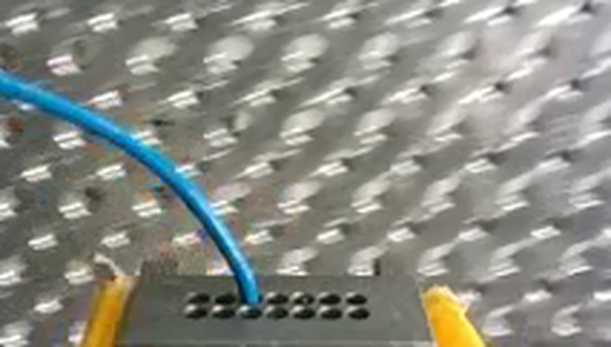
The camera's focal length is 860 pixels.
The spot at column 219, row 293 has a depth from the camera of five inches.
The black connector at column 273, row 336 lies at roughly four inches from the camera.
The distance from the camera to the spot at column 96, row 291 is nine inches.
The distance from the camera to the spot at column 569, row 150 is nine inches.
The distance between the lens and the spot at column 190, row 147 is nine inches.
